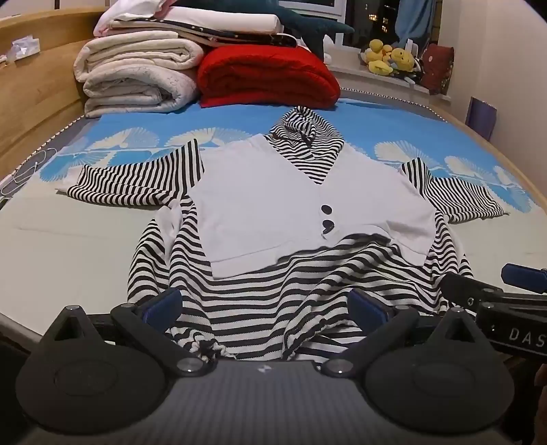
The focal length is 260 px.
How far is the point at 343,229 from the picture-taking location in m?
0.391

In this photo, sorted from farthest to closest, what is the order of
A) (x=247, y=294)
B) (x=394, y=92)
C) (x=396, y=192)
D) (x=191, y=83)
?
(x=394, y=92), (x=191, y=83), (x=396, y=192), (x=247, y=294)

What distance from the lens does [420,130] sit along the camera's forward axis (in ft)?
2.931

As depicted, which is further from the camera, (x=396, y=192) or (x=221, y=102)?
(x=221, y=102)

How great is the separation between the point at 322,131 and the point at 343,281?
1.793ft

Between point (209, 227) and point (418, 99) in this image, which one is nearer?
point (209, 227)

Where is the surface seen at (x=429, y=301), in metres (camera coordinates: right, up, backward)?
(0.228, -0.100, -0.293)

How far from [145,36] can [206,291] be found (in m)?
1.027

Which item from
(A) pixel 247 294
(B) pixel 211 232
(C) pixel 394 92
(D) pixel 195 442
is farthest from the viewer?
(C) pixel 394 92

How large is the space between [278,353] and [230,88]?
36.80 inches

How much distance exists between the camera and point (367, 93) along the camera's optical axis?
1263mm

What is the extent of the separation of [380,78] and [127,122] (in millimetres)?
1371

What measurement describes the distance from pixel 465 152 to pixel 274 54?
86.5 cm

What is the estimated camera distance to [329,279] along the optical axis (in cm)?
29.2

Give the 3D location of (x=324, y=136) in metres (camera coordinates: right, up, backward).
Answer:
(0.166, 0.266, -0.678)

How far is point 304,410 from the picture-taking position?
0.146 feet

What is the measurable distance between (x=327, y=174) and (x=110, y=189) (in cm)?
46.1

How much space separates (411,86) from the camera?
3.997ft

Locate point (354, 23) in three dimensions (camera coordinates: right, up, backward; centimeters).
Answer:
(75.8, 178.2, -156.1)

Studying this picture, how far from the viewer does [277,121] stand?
756 millimetres

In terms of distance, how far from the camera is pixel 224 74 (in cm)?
81.2

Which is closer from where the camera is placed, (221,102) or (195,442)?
(195,442)

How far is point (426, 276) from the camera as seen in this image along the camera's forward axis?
1.077ft
